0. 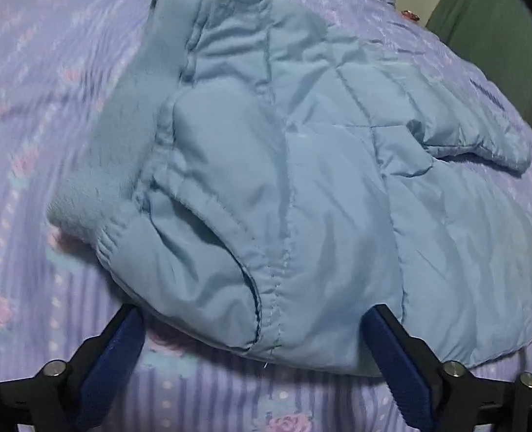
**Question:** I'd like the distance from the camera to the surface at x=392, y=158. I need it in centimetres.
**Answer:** ~16.7 cm.

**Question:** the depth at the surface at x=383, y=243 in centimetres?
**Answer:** ~11.7 cm.

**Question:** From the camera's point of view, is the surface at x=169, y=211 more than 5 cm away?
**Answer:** Yes.

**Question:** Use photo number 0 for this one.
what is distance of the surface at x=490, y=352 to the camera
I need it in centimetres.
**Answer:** ~12.5 cm.

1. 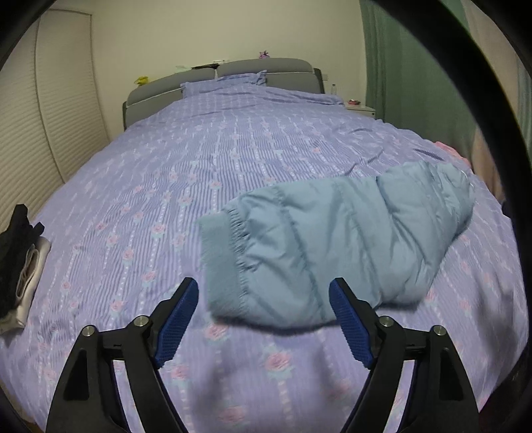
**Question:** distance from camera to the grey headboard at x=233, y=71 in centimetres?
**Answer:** ~128.9 cm.

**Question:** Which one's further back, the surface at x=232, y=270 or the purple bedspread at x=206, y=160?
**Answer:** The purple bedspread at x=206, y=160.

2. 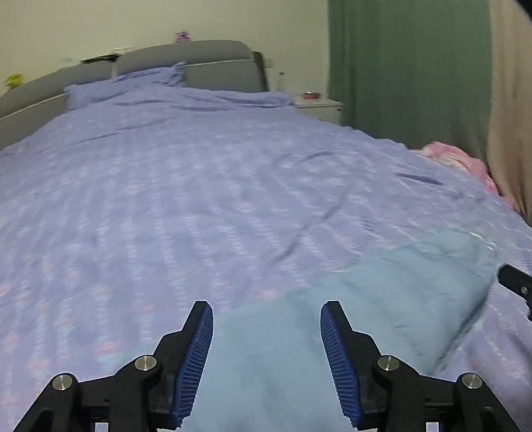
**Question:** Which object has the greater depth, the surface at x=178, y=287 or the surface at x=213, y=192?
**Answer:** The surface at x=213, y=192.

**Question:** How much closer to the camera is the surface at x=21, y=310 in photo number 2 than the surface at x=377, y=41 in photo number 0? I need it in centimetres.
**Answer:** 10.5 cm.

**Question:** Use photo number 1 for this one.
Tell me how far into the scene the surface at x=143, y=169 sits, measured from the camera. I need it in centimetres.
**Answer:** ~47.4 cm.

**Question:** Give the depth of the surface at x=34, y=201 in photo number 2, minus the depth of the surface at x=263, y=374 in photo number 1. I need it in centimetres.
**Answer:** 38.1 cm.

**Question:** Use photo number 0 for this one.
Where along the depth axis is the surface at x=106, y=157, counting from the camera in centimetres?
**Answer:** ~9.6 cm.

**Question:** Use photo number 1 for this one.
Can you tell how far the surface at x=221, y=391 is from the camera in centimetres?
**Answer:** ~13.6 cm.

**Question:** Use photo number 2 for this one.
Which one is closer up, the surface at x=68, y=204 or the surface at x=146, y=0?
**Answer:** The surface at x=68, y=204.

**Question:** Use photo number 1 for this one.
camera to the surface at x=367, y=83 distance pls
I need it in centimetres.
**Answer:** ~151.2 cm.

